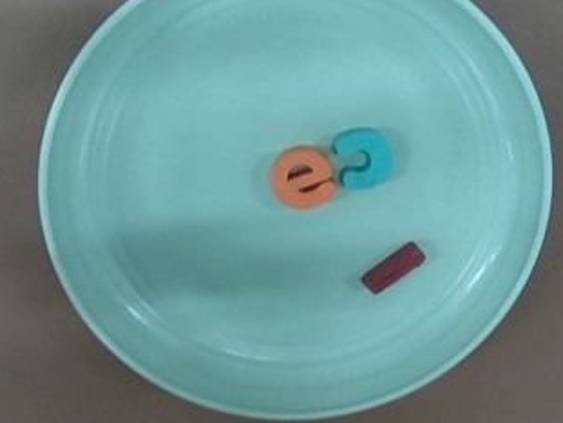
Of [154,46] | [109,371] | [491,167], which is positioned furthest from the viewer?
[109,371]

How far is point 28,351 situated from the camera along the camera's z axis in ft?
1.042

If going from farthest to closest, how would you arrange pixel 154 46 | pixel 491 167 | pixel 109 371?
pixel 109 371
pixel 491 167
pixel 154 46

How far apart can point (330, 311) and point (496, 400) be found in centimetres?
9.8

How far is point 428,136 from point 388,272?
0.196 feet

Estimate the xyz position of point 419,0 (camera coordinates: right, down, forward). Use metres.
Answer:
(0.049, -0.075, 0.250)

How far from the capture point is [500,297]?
0.952 feet

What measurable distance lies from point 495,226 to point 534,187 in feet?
0.079

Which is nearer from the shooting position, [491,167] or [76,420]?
[491,167]

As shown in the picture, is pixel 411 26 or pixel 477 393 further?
pixel 477 393

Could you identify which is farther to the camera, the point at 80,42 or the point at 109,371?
the point at 109,371

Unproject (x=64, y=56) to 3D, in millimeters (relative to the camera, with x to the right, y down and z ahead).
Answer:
(-84, -60, 269)

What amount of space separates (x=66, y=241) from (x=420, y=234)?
0.479 ft

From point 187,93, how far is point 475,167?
0.119 m

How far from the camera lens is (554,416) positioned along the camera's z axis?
34.4 cm

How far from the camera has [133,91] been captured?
26.8cm

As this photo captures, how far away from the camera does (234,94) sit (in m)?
0.274

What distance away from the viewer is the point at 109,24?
24.0cm

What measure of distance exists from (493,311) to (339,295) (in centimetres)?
6.5

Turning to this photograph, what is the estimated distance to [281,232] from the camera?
0.973 ft

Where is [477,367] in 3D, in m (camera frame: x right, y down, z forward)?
(0.092, 0.074, 0.331)

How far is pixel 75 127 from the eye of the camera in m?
0.261

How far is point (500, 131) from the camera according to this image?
273 mm
